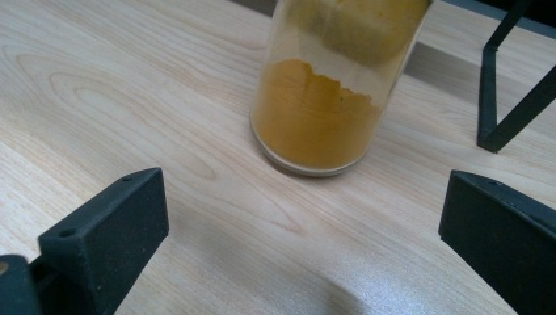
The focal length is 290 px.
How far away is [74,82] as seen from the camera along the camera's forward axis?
15.4 cm

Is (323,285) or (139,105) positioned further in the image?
(139,105)

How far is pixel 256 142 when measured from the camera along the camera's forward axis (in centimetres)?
14.8

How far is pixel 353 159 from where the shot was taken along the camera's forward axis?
0.136 meters

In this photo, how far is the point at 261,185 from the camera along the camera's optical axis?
131 millimetres

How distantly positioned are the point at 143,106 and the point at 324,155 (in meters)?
0.098

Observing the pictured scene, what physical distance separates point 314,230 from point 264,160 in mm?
42

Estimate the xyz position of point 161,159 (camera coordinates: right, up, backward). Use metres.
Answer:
(-0.053, -0.001, -0.131)

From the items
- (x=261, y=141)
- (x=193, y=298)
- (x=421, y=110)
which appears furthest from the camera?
(x=421, y=110)

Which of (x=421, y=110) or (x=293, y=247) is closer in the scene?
(x=293, y=247)

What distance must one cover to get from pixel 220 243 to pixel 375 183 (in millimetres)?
81

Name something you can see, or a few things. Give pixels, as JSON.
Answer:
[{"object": "jar", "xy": [328, 99]}]

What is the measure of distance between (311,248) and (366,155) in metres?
0.065

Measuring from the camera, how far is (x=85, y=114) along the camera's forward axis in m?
0.141

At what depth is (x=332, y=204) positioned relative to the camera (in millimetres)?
131

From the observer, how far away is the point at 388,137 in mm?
168

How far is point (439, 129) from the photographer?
7.09 inches

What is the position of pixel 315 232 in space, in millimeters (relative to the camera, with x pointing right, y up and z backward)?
(16, -32, -120)
